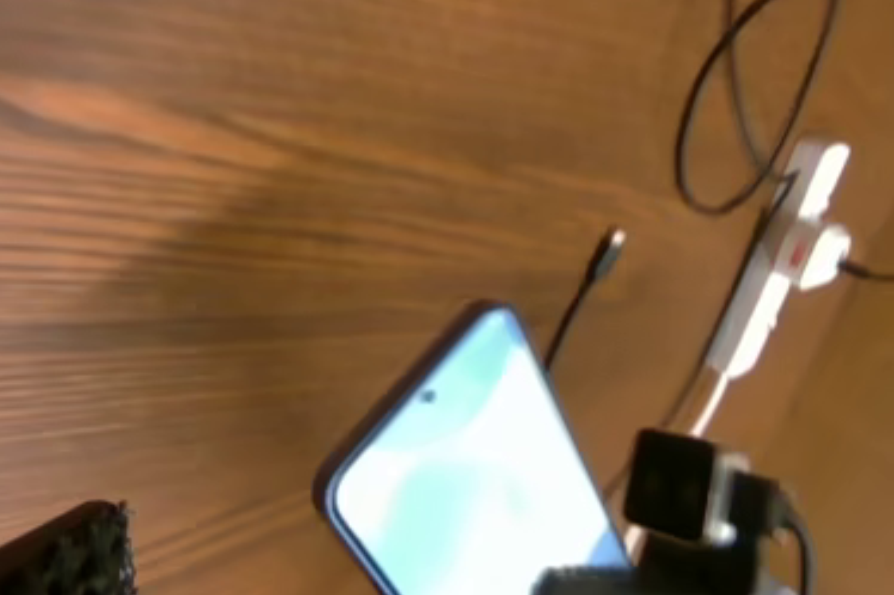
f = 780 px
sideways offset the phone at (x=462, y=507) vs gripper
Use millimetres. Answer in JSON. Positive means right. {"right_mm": -11}
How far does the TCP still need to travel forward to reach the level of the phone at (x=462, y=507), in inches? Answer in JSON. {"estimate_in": 3.6}
